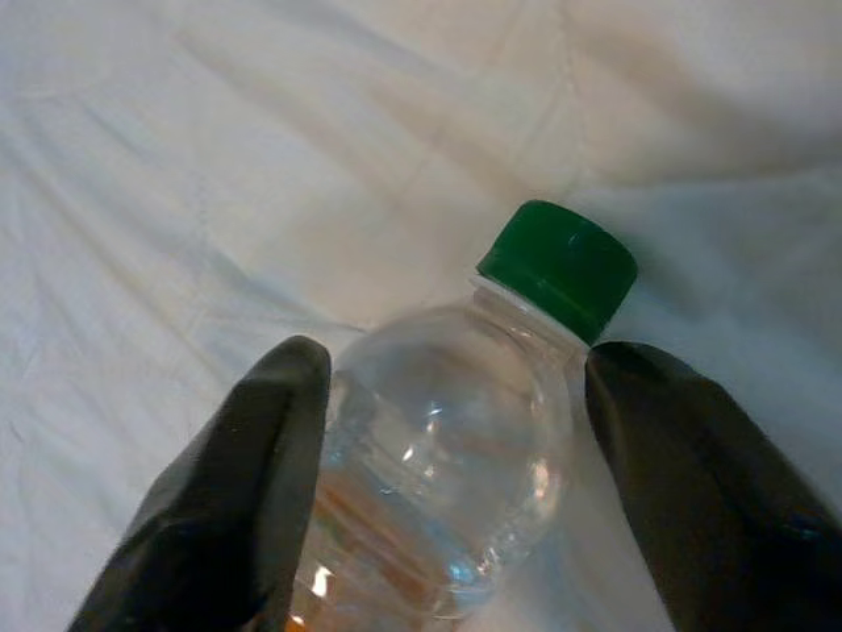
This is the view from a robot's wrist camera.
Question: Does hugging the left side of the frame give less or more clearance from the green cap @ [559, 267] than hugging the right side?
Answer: more

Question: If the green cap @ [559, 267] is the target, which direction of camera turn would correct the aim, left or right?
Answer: right

